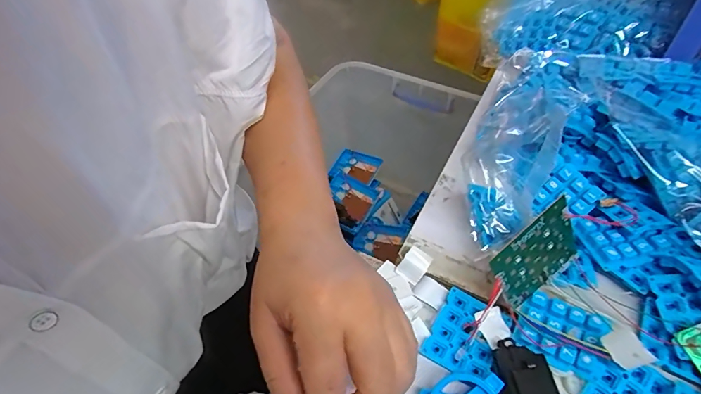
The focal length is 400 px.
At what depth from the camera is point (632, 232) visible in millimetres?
319

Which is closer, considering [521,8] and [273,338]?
[273,338]

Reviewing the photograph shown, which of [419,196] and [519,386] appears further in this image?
[419,196]

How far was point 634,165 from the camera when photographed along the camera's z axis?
330mm

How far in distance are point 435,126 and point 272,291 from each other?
1.00 m

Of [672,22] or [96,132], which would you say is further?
[672,22]

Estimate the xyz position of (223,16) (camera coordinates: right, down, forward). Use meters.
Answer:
(-0.086, -0.122, 0.271)

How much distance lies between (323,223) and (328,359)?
9.5 centimetres

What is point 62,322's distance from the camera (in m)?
0.19

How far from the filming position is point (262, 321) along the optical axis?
227mm

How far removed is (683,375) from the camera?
0.27 m

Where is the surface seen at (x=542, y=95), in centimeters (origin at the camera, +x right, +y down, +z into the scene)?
(17.6, -9.4, 36.9)

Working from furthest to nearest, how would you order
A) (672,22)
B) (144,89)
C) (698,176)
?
1. (672,22)
2. (698,176)
3. (144,89)

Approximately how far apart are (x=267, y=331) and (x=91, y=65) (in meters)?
0.17

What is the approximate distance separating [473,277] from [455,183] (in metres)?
0.10

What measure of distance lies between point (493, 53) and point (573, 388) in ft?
1.34

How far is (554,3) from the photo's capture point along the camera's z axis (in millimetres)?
500

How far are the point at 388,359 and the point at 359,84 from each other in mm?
1157

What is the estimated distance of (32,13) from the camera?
6.70 inches

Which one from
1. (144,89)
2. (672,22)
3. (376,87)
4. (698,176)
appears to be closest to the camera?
(144,89)

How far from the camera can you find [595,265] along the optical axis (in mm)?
328

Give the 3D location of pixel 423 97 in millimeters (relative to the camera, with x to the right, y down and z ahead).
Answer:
(185, -253, 1021)

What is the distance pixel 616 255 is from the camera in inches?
12.36
